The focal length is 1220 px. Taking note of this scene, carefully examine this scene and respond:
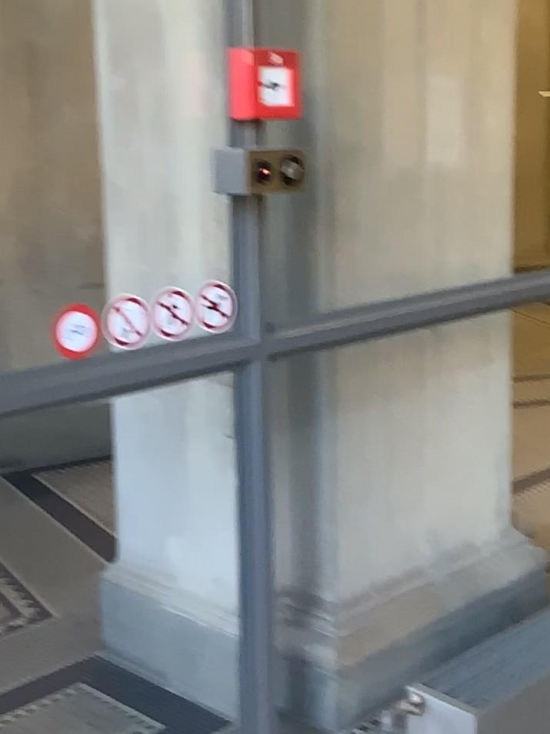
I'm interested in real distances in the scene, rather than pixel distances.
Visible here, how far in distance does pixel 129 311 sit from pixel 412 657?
5.31ft

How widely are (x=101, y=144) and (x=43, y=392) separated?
1.38 meters

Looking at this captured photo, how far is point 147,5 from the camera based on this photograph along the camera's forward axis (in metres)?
3.20

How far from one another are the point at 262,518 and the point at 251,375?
1.11 ft

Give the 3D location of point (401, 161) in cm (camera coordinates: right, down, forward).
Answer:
(35, -57, 334)

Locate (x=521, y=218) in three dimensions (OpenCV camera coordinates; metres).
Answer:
(0.82, -0.49, 4.00)

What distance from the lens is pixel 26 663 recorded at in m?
3.72

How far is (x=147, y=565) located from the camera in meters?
3.63

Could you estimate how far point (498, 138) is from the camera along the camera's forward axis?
12.0ft

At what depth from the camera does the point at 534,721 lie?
2934 mm

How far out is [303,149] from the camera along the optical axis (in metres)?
3.06

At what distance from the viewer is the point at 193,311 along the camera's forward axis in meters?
2.38

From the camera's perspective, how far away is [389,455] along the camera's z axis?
349 centimetres

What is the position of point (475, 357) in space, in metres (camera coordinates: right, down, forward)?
(0.61, -0.03, 3.71)

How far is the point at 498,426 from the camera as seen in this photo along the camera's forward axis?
12.6ft
